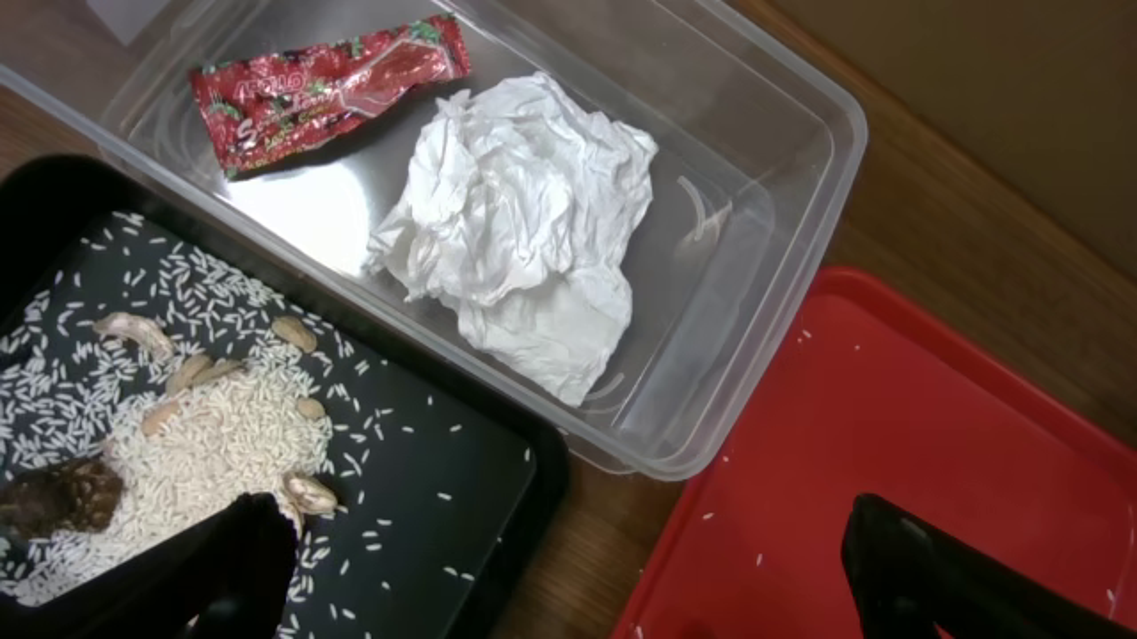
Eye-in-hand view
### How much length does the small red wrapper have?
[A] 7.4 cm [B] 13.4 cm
[B] 13.4 cm

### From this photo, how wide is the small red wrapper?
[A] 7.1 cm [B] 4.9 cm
[B] 4.9 cm

